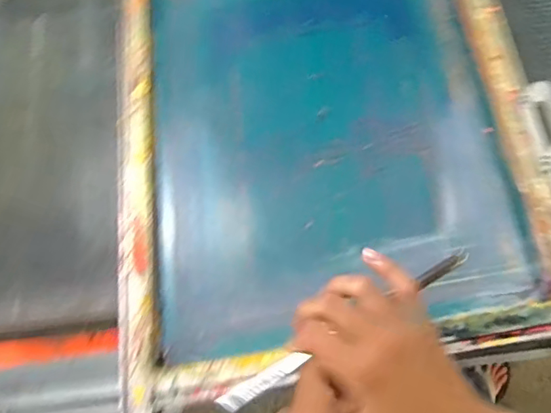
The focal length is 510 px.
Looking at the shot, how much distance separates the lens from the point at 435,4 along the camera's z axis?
78.6 cm

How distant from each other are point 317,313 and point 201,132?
46.0cm

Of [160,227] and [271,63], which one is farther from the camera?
[271,63]

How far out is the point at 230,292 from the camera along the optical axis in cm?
71.3

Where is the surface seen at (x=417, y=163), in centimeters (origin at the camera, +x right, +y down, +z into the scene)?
(20.6, -6.2, 71.4)

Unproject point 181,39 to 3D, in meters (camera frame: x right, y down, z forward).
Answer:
(-0.146, -0.269, 0.827)

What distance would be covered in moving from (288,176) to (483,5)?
403 millimetres

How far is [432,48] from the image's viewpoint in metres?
0.763

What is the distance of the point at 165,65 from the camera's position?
0.815 meters

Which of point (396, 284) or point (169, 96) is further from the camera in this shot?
point (169, 96)

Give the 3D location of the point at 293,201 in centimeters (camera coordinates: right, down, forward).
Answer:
(2.9, -0.8, 74.0)

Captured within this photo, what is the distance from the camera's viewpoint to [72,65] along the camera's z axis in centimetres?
87.3

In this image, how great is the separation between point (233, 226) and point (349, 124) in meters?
0.227

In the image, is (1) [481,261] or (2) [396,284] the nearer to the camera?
(2) [396,284]

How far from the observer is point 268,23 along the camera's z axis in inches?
32.84

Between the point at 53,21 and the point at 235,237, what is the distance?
19.47 inches

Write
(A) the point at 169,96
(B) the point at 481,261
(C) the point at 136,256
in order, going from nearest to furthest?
(B) the point at 481,261, (C) the point at 136,256, (A) the point at 169,96

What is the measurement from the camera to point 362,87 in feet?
2.533

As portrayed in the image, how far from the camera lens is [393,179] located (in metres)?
0.720

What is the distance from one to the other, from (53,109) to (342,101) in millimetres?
465

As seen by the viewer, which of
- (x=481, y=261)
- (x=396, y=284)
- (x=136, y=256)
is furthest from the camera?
(x=136, y=256)

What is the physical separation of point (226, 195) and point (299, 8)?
13.83 inches

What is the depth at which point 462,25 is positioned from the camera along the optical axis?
0.757 m
